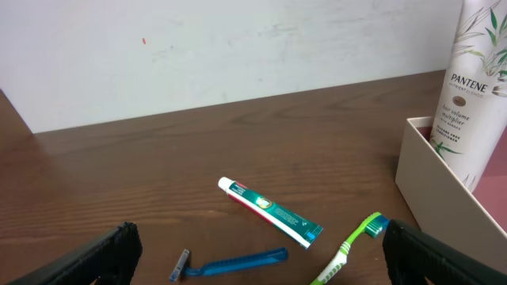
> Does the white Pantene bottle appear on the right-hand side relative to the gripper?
Yes
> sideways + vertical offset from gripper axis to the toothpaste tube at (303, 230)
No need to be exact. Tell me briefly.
Move 52 millimeters right and 133 millimeters down.
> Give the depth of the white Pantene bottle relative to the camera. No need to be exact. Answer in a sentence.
The white Pantene bottle lies at roughly 212 millimeters from the camera.
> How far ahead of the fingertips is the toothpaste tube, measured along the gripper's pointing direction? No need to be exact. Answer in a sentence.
Ignoring sideways offset, the toothpaste tube is ahead of the fingertips along the approach axis by 135 millimeters.
